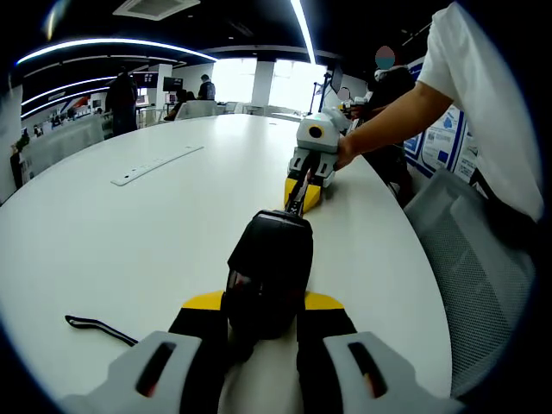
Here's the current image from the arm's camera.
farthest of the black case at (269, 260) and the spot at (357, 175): The spot at (357, 175)
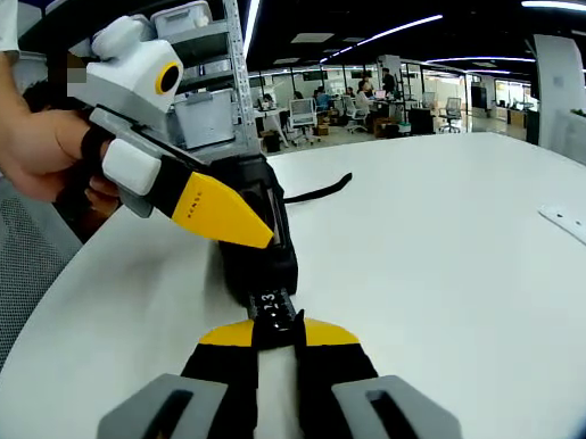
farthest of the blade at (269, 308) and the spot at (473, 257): The spot at (473, 257)
